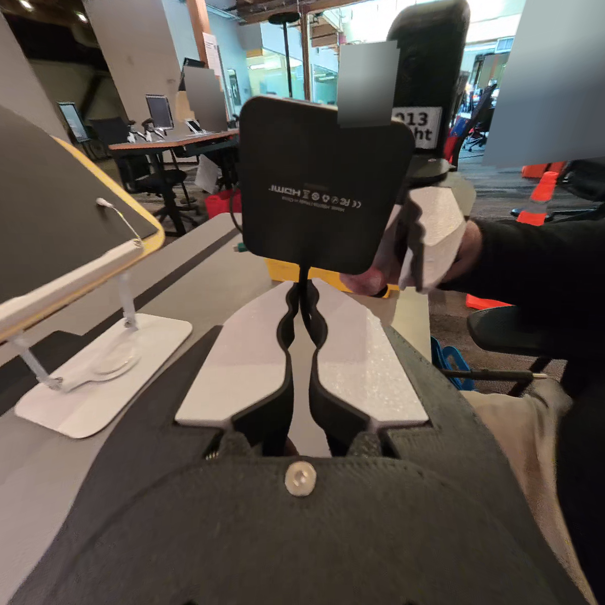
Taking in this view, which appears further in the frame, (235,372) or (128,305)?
(128,305)

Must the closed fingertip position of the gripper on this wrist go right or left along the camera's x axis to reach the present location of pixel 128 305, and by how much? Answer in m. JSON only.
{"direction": "left", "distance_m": 0.305}

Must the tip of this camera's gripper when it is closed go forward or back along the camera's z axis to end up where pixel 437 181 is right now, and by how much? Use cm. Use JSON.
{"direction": "forward", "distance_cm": 3.1}

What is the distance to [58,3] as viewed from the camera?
4.96 m

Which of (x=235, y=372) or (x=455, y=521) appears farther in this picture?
(x=235, y=372)

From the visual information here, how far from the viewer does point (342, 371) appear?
76 millimetres

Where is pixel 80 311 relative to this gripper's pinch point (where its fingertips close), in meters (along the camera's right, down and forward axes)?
(-0.485, 0.031, 0.411)

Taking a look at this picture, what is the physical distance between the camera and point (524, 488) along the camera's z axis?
26.4 cm

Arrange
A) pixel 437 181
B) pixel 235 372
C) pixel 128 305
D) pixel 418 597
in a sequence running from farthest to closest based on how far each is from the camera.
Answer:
pixel 128 305
pixel 437 181
pixel 235 372
pixel 418 597

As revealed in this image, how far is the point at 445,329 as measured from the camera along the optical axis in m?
1.39

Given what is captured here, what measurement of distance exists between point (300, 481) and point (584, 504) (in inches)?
12.65

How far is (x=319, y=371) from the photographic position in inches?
2.98

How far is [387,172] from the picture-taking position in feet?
0.29

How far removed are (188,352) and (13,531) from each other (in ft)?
1.24

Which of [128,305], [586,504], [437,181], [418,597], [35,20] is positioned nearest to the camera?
[418,597]

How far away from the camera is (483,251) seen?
0.25 m

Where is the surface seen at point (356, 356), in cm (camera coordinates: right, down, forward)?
(1.7, 1.7, 8.1)

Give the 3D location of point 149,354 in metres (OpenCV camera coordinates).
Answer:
(-0.261, 0.088, 0.433)

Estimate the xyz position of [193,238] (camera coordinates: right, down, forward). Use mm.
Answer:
(-362, -212, 838)

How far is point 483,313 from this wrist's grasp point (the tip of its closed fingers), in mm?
329

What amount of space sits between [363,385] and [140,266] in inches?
31.30

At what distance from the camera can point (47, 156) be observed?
1.211 ft

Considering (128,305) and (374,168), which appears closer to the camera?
(374,168)

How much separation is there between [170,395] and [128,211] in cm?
45.2

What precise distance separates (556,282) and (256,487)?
0.36 meters

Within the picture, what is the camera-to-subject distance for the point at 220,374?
0.07 meters
